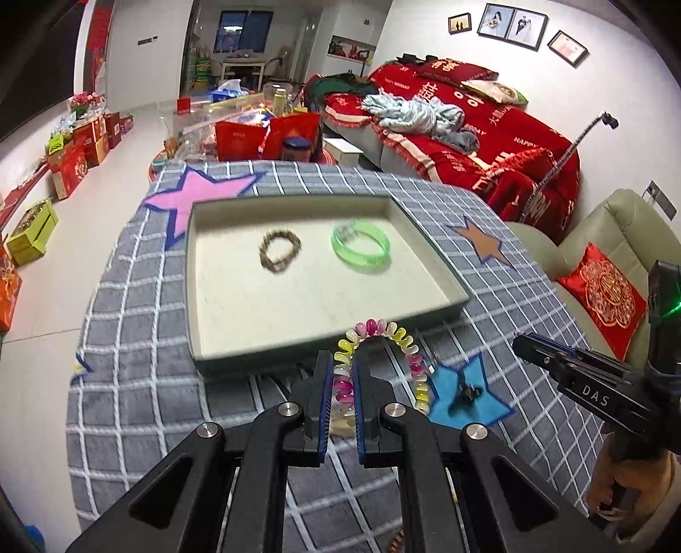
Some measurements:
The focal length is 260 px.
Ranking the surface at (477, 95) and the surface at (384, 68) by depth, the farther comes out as the surface at (384, 68).
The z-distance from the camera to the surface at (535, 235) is 0.73m.
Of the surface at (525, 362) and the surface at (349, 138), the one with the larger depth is the surface at (349, 138).
